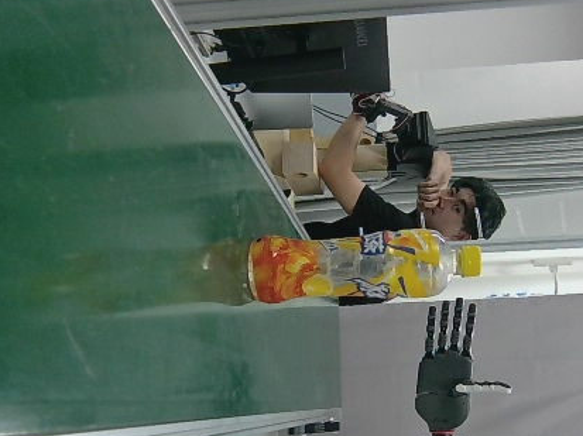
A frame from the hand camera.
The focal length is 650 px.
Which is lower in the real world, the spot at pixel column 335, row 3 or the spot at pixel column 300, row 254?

the spot at pixel column 300, row 254

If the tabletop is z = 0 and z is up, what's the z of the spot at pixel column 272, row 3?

approx. 1.5 inches

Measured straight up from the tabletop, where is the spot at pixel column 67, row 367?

approx. 0.0 inches

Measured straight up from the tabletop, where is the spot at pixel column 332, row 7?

approx. 3.6 inches

